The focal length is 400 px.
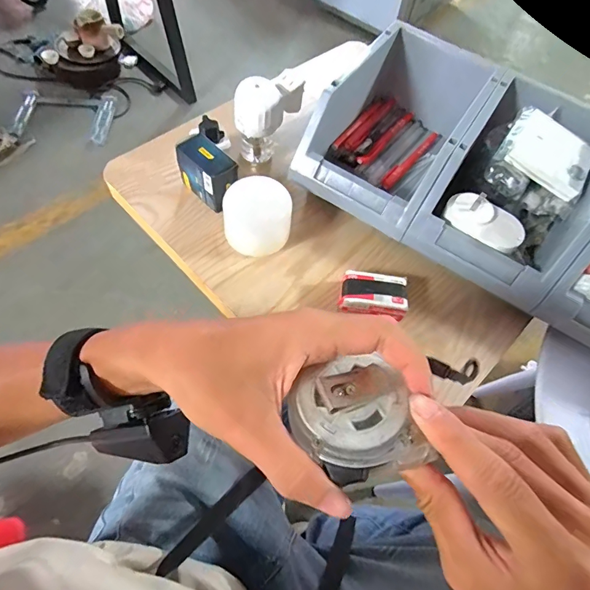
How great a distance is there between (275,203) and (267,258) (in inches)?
2.51

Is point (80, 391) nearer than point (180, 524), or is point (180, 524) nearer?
point (80, 391)

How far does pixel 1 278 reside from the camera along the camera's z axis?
4.319 feet

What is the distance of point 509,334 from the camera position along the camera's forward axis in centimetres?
44.8

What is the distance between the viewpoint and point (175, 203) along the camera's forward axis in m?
0.497

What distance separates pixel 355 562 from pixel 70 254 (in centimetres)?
132.3

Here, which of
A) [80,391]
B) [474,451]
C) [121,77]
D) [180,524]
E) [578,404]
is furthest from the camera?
[121,77]

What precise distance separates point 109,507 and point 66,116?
155.1 centimetres

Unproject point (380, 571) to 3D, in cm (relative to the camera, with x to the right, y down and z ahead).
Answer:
(10.9, 35.0, 51.0)

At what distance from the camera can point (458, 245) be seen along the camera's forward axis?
437 mm

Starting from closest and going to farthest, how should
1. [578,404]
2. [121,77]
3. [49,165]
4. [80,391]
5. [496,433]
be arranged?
[496,433]
[80,391]
[578,404]
[49,165]
[121,77]

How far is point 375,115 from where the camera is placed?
563 millimetres

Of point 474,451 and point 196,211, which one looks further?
point 196,211

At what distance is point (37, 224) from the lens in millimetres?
1318

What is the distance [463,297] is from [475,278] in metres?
0.036

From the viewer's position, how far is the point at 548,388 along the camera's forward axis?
435 millimetres

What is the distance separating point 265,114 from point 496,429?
1.342 feet

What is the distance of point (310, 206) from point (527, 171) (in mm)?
248

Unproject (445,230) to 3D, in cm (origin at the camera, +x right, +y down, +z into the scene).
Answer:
(16.3, -7.0, 43.7)

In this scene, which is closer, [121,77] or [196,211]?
[196,211]

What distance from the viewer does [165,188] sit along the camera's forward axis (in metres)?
0.508

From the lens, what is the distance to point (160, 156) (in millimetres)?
530

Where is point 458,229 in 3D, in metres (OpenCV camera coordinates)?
(0.180, -0.072, 0.445)
